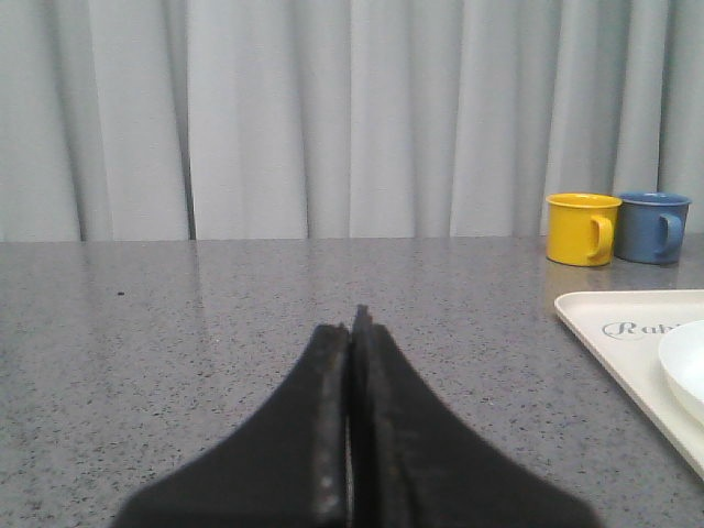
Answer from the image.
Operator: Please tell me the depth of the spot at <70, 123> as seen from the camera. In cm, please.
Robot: 71.6 cm
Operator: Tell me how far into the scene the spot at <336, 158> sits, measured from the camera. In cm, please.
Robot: 72.7 cm
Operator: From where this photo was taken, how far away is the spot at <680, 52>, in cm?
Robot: 70.5 cm
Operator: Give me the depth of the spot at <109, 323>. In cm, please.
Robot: 46.3 cm
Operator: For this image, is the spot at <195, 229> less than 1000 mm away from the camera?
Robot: yes
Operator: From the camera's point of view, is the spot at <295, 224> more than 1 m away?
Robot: no
